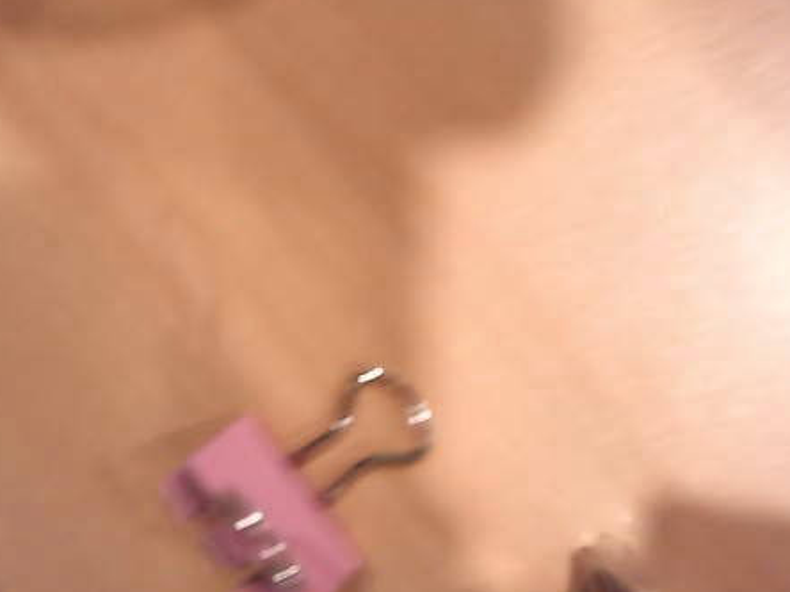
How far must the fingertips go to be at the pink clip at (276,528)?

1.9 centimetres

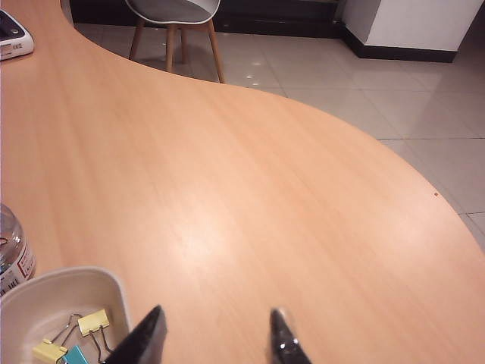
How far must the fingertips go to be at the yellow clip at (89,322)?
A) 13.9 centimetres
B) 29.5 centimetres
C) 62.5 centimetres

B

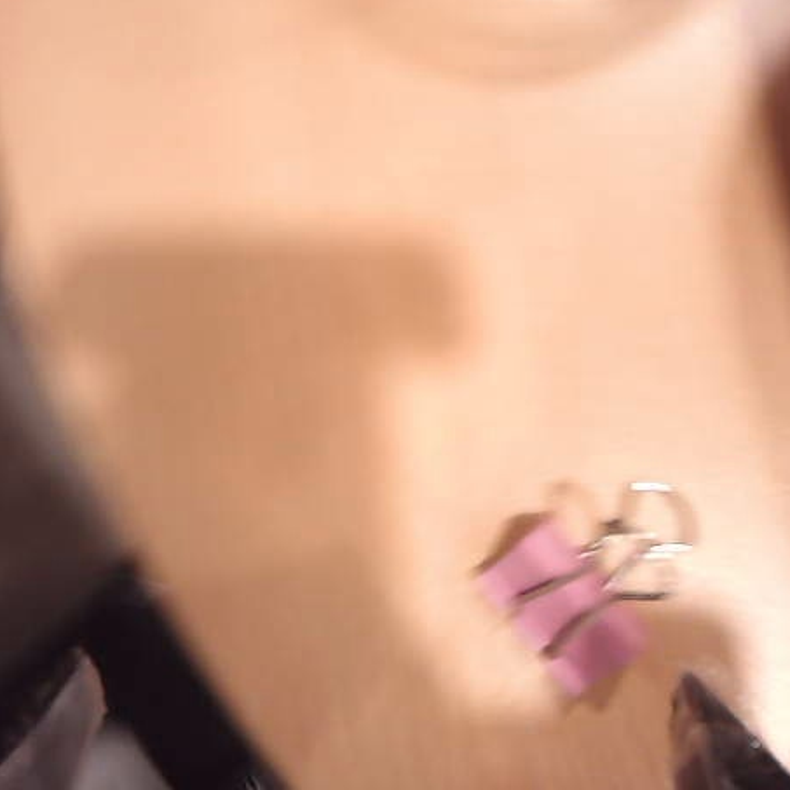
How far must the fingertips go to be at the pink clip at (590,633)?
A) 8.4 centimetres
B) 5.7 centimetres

B

